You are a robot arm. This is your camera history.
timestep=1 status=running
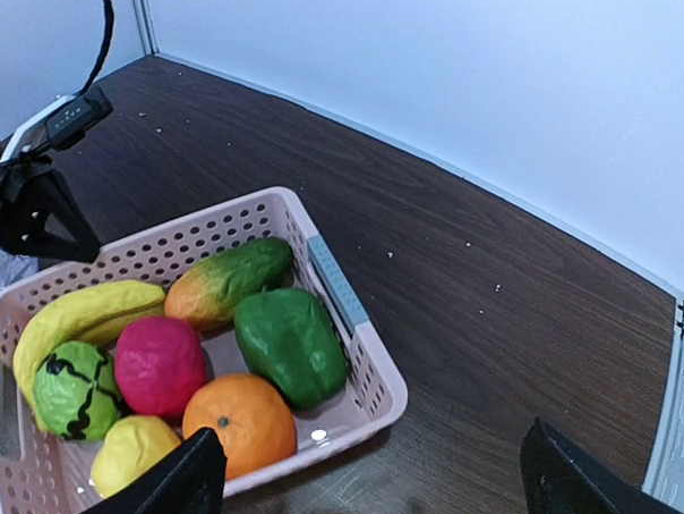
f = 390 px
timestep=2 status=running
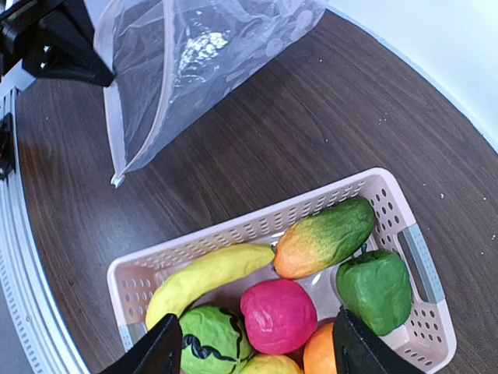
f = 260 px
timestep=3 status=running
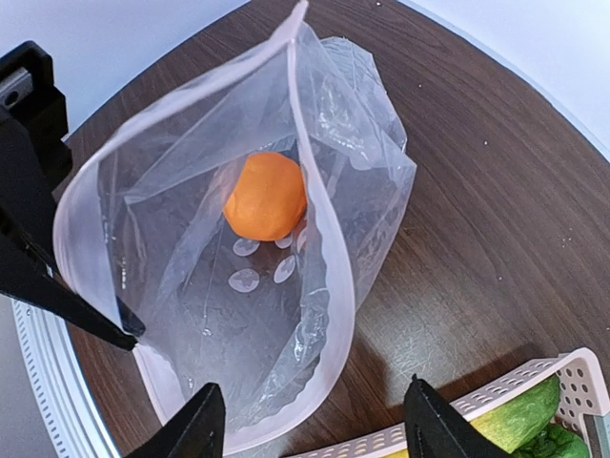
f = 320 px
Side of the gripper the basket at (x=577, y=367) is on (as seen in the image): right
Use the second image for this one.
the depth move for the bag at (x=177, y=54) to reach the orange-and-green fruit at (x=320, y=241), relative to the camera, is farther
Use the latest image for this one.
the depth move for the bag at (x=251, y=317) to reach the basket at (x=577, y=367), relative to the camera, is closer
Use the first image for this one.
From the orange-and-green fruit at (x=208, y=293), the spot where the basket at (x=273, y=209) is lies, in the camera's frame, 4.3 centimetres right, 6.6 centimetres up and 3.9 centimetres forward.
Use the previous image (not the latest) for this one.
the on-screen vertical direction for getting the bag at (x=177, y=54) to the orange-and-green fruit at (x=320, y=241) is down
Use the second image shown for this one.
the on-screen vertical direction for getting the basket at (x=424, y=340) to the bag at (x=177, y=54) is up
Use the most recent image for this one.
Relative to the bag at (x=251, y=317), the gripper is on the right.
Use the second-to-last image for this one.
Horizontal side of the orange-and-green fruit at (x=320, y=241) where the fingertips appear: left
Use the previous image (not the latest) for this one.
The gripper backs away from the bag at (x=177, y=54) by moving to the right.
